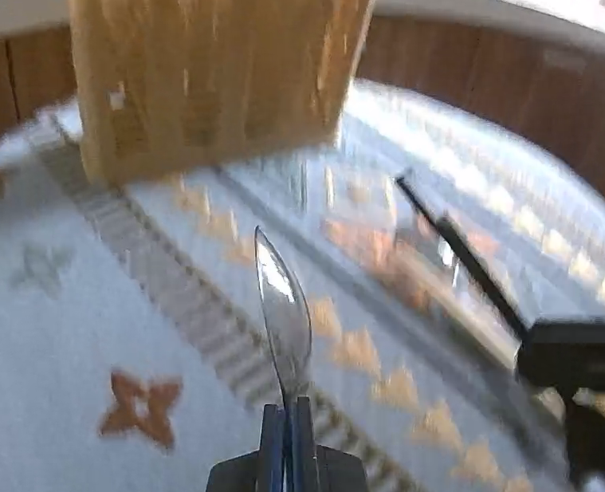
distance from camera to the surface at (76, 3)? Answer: 0.210 metres
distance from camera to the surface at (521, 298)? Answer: 0.291 metres
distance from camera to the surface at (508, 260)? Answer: 0.315 metres
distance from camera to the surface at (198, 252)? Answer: 0.269 metres
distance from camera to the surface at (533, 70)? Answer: 0.710 metres
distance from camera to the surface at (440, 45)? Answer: 0.591 metres
